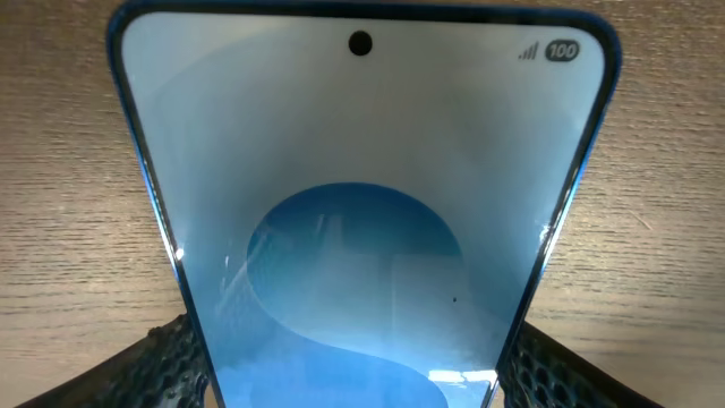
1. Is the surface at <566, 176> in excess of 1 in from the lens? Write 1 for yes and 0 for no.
1
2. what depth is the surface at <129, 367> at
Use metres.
0.064 m.
